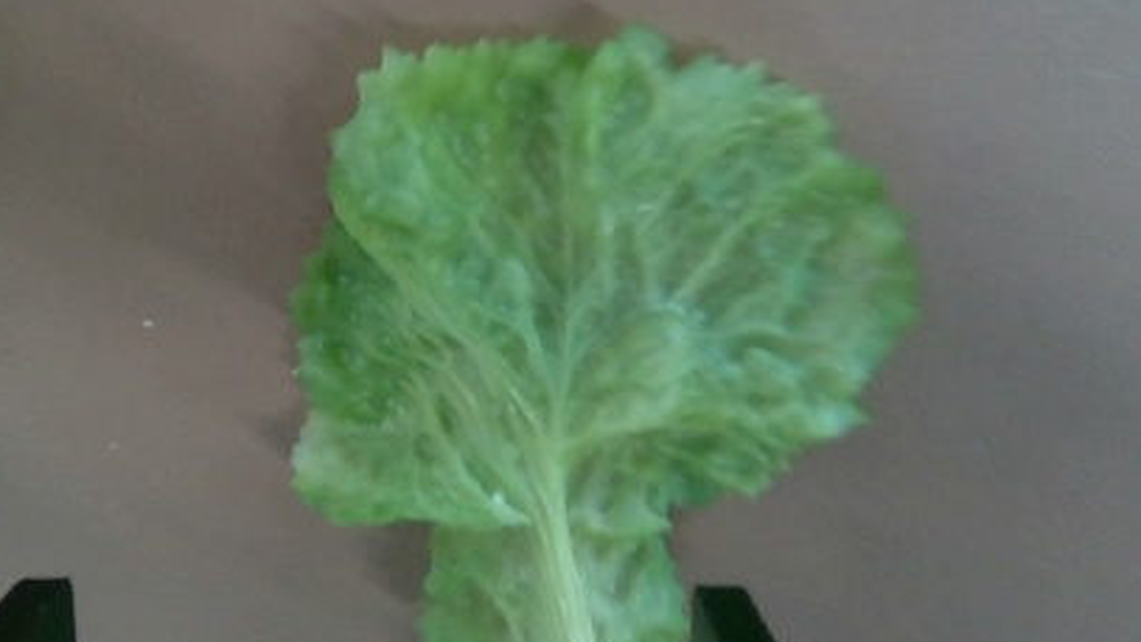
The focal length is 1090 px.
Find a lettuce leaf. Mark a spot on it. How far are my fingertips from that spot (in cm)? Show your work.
Where the fingertips would meet: pixel (392, 612), depth ≈ 16.4 cm
Lettuce leaf: pixel (609, 281), depth ≈ 19.8 cm
Forward = object depth − fingertip depth = 19.8 − 16.4 = 3.4 cm
Right of the fingertips ≈ 3.7 cm
Down from the fingertips ≈ -4.8 cm
Straight-line distance = √(forward² + right² + down²) = √(3.4² + 3.7² + (-4.8)²) = 6.9 cm
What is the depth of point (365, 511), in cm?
21.9
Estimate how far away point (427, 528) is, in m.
0.242
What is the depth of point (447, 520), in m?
0.216
